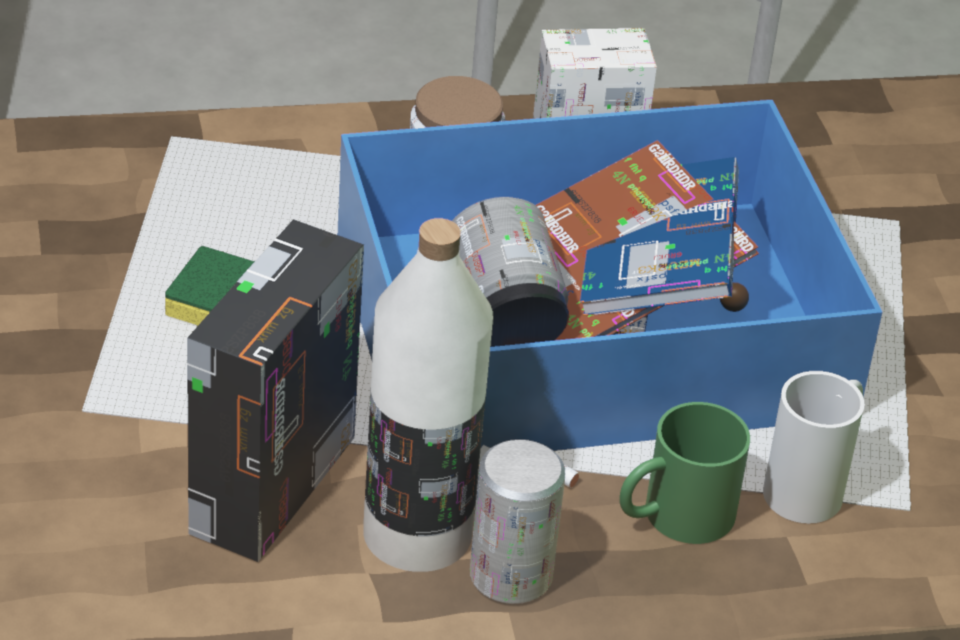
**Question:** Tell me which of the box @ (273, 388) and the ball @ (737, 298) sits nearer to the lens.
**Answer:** box

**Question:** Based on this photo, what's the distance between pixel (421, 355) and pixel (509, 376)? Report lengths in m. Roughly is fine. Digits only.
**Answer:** 0.2

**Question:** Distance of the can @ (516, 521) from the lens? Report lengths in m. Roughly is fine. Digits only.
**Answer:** 1.9

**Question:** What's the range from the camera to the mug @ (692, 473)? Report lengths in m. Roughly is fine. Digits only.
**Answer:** 2.0

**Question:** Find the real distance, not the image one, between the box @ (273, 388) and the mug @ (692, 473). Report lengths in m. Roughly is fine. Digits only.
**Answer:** 0.3

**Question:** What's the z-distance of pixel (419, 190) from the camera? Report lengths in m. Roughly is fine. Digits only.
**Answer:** 2.3

